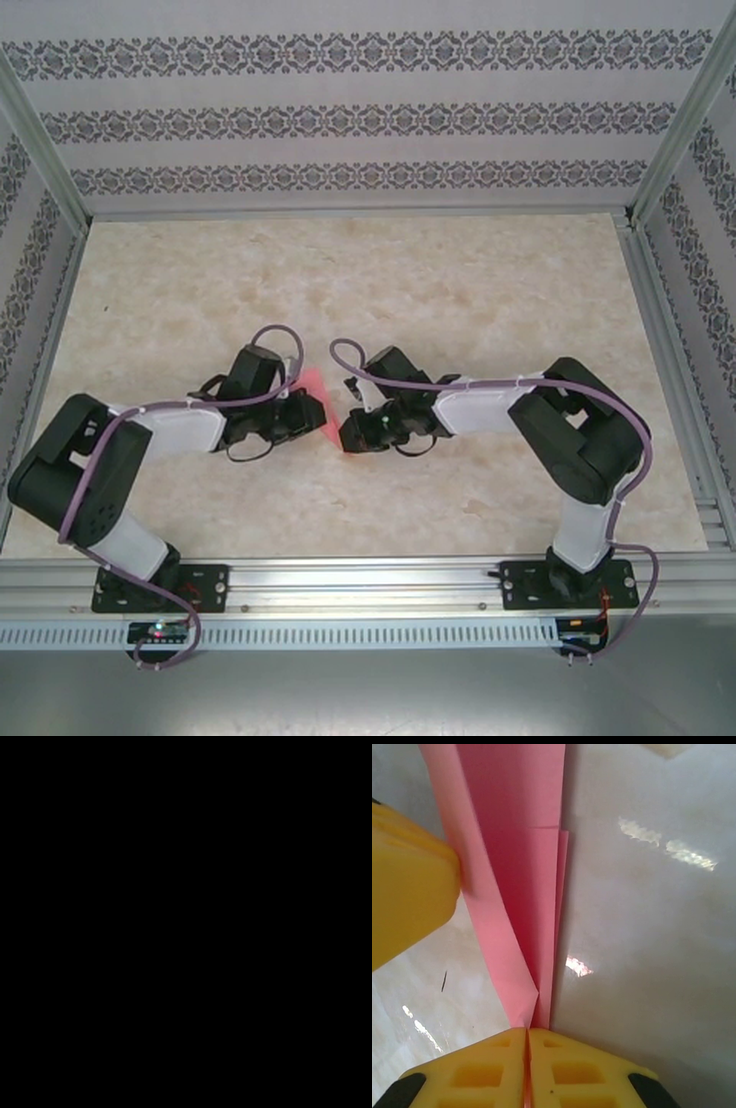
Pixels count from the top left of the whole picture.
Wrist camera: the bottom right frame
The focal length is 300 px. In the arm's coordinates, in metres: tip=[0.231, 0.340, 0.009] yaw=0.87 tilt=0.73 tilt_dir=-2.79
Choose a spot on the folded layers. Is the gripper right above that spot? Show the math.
Folded layers: at (520, 835)
Going straight down, the gripper lands at: (530, 1041)
Error right in the image ≈ 0.003 m
Error up in the image ≈ 0.061 m
Image right, in the arm's axes = (cos(yaw), sin(yaw)) = (cos(0.87), sin(0.87)) = (0.645, 0.764)
Image up, in the arm's axes = (-sin(yaw), cos(yaw)) = (-0.764, 0.645)
Move = error right × image right + error up × image up = 0.003 × (0.645, 0.764) + 0.061 × (-0.764, 0.645) = (-0.045, 0.042) m
New position = tip + move = (0.231, 0.340) + (-0.045, 0.042) = (0.186, 0.382) m
Distance to move = √((-0.045)² + 0.042²) = 0.062 m
Lined up (within 0.02 m)? 0.062 ≥ 0.02, so no
